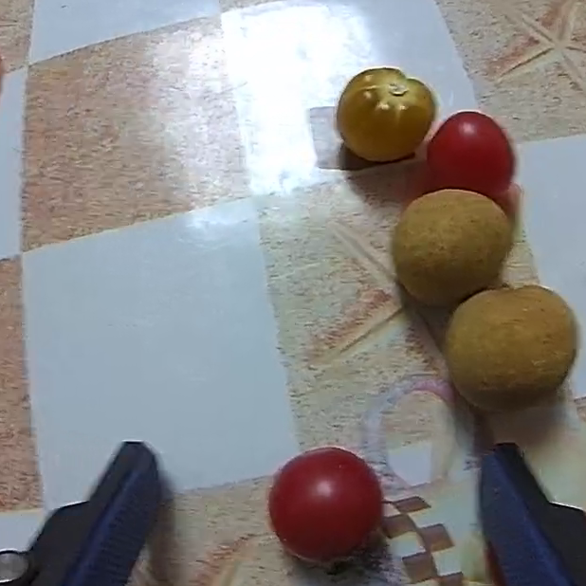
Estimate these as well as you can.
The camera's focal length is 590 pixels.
1. How wide do my fingers need to spread to hold the brownish-yellow tomato @ [386, 111] (metres)?
0.022
2. How about the brown fruit @ [454, 239], does it exceed 0.05m across? Yes or no?
No.
3. Between the brown fruit @ [454, 239] and the brownish-yellow tomato @ [386, 111], what's the distance (metres)?
0.035
